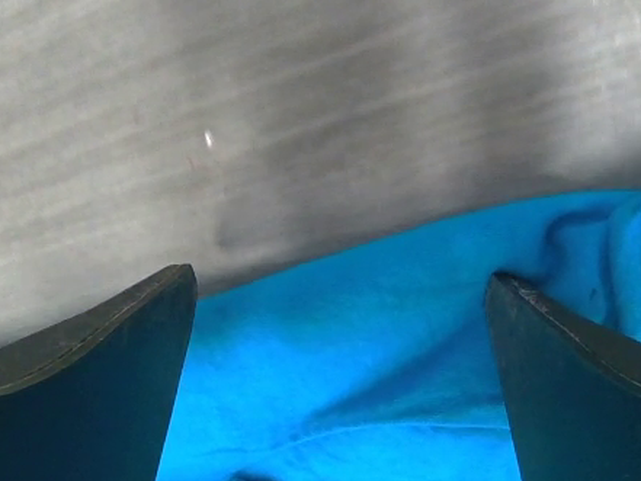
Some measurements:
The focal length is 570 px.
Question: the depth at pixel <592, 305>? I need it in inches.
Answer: In camera coordinates, pixel <592, 305> has a depth of 5.2 in.

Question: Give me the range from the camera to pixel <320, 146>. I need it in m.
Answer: Pixel <320, 146> sits 0.142 m from the camera.

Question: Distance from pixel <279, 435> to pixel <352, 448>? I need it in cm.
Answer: Taking depth into account, pixel <352, 448> and pixel <279, 435> are 2.2 cm apart.

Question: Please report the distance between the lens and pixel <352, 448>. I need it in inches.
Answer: The distance from the camera to pixel <352, 448> is 6.5 in.

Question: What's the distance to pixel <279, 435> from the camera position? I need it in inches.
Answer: From the lens, pixel <279, 435> is about 6.7 in away.

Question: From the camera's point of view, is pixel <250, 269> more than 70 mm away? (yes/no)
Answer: Yes

